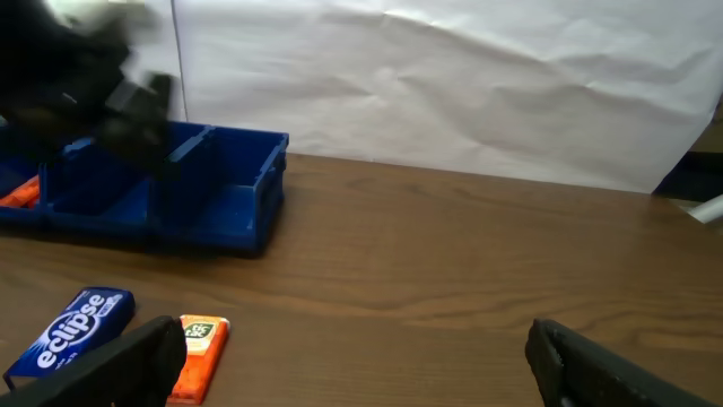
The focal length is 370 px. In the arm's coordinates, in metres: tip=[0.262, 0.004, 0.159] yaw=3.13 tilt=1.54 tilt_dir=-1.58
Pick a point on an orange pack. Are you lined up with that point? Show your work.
Orange pack: at (198, 356)
Where the gripper would land if it went straight down: below the picture
Gap right in the picture ≈ -0.098 m
Gap up in the picture ≈ 0.094 m
Picture right, in the arm's axes = (cos(yaw), sin(yaw)) = (cos(3.13), sin(3.13)) = (-1.000, 0.012)
Picture up, in the arm's axes = (-sin(yaw), cos(yaw)) = (-0.012, -1.000)
Move = gap right · picture right + gap up · picture up = -0.098 · (-1.000, 0.012) + 0.094 · (-0.012, -1.000) = (0.097, -0.095) m
Goal = tip + move = (0.262, 0.004) + (0.097, -0.095) = (0.359, -0.091) m
Length of the move = √(0.097² + (-0.095)²) = 0.136 m
Lined up (within 0.02 m)? 0.136 ≥ 0.02, so no
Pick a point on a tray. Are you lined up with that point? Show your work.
Tray: at (226, 181)
Where the gripper would land if it went straight down: below the picture
Gap right in the picture ≈ -0.168 m
Gap up in the picture ≈ 0.361 m
Picture right, in the arm's axes = (cos(yaw), sin(yaw)) = (cos(3.13), sin(3.13)) = (-1.000, 0.012)
Picture up, in the arm's axes = (-sin(yaw), cos(yaw)) = (-0.012, -1.000)
Move = gap right · picture right + gap up · picture up = -0.168 · (-1.000, 0.012) + 0.361 · (-0.012, -1.000) = (0.164, -0.363) m
Goal = tip + move = (0.262, 0.004) + (0.164, -0.363) = (0.426, -0.359) m
Length of the move = √(0.164² + (-0.363)²) = 0.398 m
Lined up (within 0.02 m)? 0.398 ≥ 0.02, so no
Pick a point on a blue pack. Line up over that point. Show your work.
Blue pack: at (73, 327)
Where the gripper would land if it went straight down: below the picture
Gap right in the picture ≈ -0.185 m
Gap up in the picture ≈ 0.101 m
Picture right, in the arm's axes = (cos(yaw), sin(yaw)) = (cos(3.13), sin(3.13)) = (-1.000, 0.012)
Picture up, in the arm's axes = (-sin(yaw), cos(yaw)) = (-0.012, -1.000)
Move = gap right · picture right + gap up · picture up = -0.185 · (-1.000, 0.012) + 0.101 · (-0.012, -1.000) = (0.184, -0.103) m
Goal = tip + move = (0.262, 0.004) + (0.184, -0.103) = (0.446, -0.099) m
Length of the move = √(0.184² + (-0.103)²) = 0.211 m
Lined up to begin with (within 0.02 m)? 0.211 ≥ 0.02, so no
